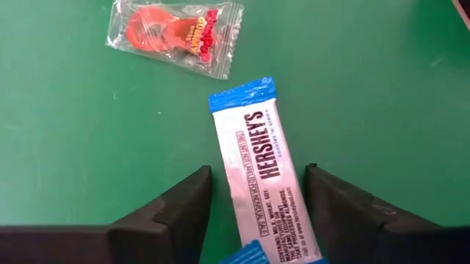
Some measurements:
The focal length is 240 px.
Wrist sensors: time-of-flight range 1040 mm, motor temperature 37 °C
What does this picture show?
A dark gripper is reaching around a wrapped candy bar on a green surface, with a small clear packet holding something red and orange nearby.
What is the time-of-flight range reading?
The time-of-flight range reading is 1040 mm.
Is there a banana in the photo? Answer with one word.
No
Estimate the distance from the camera to the blue-and-white candy bar located at (264, 172). Roughly is fine.
0.10 m
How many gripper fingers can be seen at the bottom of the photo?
Two fingers
